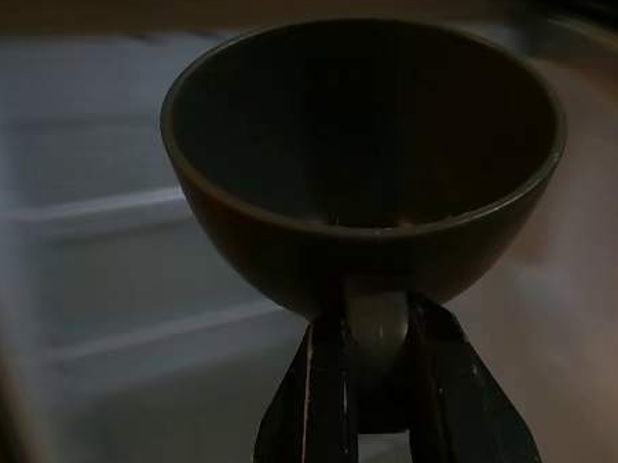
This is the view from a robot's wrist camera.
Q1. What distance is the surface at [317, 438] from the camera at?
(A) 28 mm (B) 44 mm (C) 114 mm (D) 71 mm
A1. D

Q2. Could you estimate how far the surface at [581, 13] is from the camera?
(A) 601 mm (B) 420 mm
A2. B

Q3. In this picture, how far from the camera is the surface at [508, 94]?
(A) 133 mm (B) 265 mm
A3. A

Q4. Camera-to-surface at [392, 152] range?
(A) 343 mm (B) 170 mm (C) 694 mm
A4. B

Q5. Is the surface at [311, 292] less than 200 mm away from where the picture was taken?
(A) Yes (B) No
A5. A

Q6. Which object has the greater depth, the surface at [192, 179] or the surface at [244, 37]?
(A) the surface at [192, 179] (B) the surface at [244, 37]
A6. B

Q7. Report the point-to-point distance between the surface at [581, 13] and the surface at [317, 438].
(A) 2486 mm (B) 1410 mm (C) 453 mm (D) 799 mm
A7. C

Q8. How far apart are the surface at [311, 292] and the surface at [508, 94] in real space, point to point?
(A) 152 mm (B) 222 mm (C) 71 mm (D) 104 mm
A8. C

